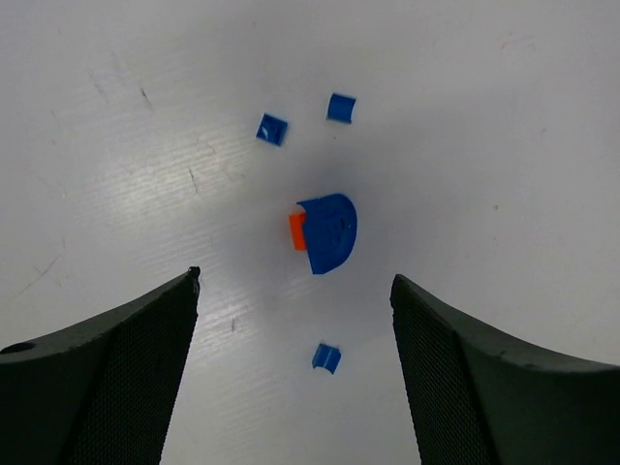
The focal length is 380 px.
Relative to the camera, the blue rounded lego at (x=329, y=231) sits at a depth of 23.1 centimeters.
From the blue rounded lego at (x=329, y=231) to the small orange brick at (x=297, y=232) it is 2.4 centimeters.
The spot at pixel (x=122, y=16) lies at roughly 22.3 centimeters from the camera.
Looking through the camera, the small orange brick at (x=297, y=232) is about 24.4 centimeters away.
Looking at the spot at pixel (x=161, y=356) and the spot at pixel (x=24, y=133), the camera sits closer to the spot at pixel (x=161, y=356).
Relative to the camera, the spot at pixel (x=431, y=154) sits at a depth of 26.0 centimeters.
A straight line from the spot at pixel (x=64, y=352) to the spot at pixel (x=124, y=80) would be 20.6 centimeters long.
